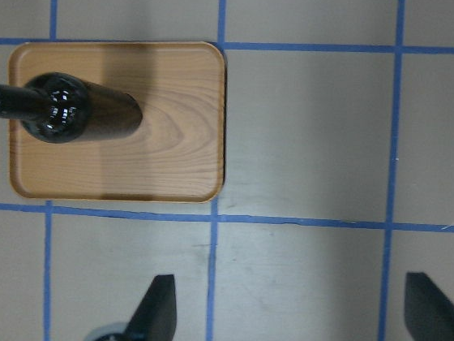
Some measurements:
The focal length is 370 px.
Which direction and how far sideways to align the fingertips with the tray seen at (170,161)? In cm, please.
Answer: Something like 13.6 centimetres to the left.
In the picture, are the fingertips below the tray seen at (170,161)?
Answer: Yes.
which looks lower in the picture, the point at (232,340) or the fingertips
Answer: In the picture, the point at (232,340) appears lower than the fingertips.
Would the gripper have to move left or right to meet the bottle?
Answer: Left, no doubt.
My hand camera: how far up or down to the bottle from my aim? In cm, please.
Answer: 7.3 centimetres up in the wrist view.
